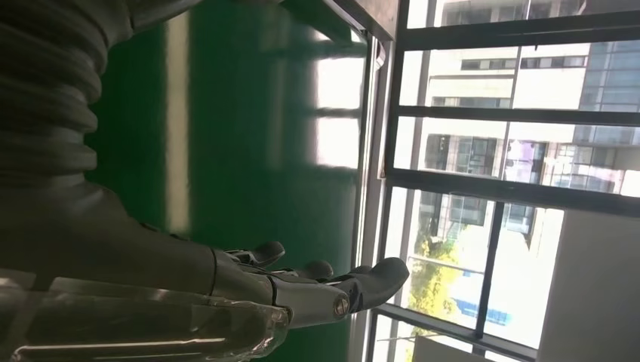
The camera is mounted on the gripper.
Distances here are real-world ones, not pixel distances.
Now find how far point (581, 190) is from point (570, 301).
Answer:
63 centimetres
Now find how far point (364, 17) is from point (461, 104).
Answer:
180 centimetres
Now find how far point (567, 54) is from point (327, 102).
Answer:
199 centimetres
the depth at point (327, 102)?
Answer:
63 centimetres
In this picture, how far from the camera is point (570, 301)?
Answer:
181 centimetres
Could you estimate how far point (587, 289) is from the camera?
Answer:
177 centimetres
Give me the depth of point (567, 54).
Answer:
187 centimetres
